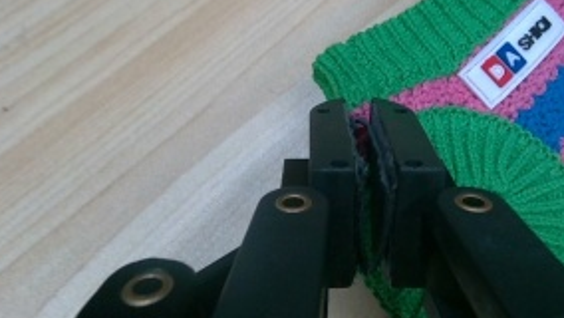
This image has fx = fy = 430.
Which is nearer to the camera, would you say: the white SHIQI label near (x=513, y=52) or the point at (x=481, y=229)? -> The point at (x=481, y=229)
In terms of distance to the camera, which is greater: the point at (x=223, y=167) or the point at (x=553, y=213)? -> The point at (x=223, y=167)
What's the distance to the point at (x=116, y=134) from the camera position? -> Around 0.141 m
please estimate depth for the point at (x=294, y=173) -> Around 0.092 m
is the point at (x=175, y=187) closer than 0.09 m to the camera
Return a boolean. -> False
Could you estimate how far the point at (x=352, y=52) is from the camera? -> Around 0.115 m
